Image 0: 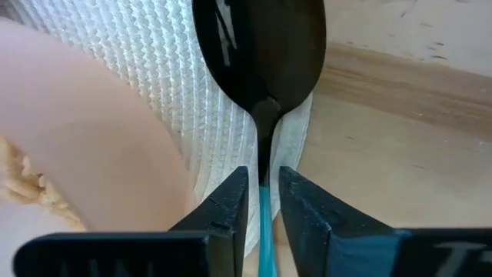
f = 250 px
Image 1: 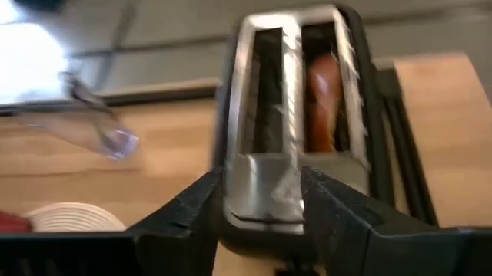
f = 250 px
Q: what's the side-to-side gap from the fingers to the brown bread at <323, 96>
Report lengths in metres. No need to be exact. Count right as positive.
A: +0.05
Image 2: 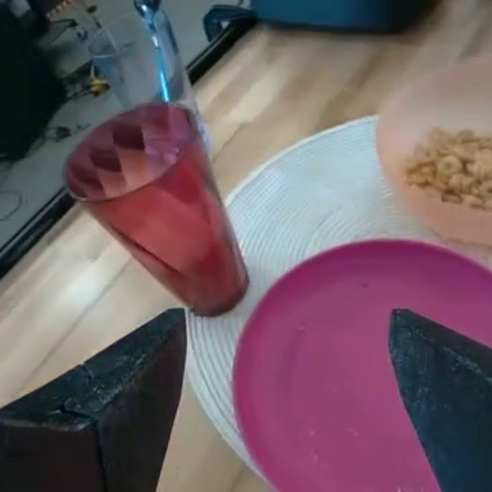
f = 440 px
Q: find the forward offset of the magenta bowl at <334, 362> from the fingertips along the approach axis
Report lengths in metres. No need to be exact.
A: 0.17
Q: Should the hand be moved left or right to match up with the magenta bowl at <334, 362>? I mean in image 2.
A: right
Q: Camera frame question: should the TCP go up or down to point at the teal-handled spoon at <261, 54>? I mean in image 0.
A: up
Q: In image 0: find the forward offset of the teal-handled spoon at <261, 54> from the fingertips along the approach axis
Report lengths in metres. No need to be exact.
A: 0.01
